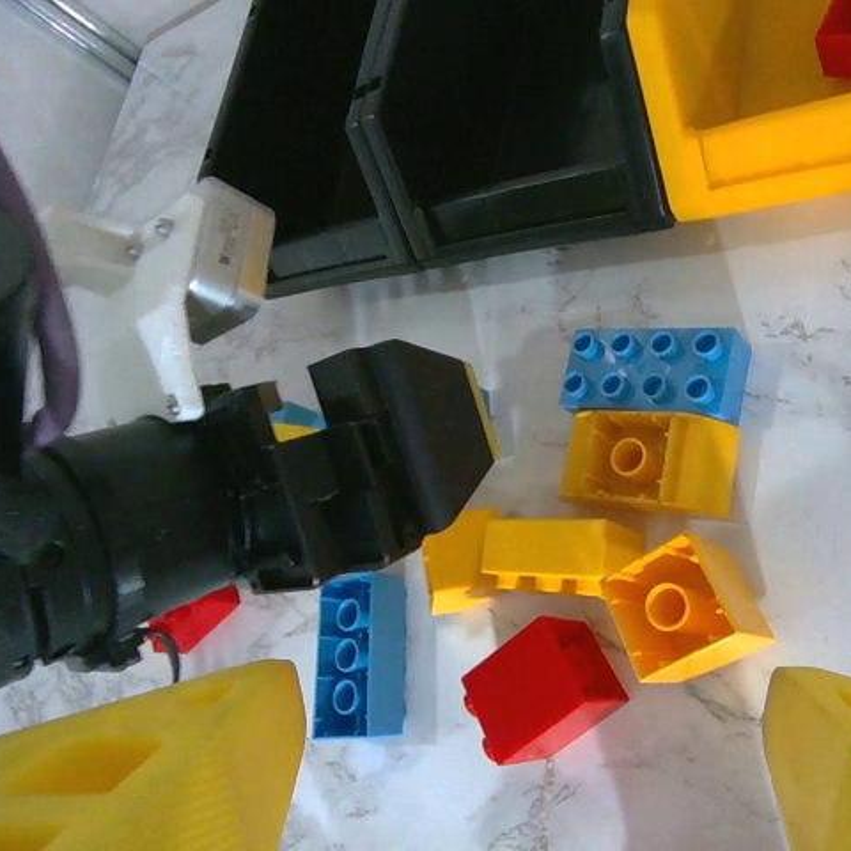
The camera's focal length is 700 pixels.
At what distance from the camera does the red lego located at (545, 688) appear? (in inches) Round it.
9

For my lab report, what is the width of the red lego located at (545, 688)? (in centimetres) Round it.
5

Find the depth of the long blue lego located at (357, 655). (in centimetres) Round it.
28

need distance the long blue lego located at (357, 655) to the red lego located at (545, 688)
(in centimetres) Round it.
9

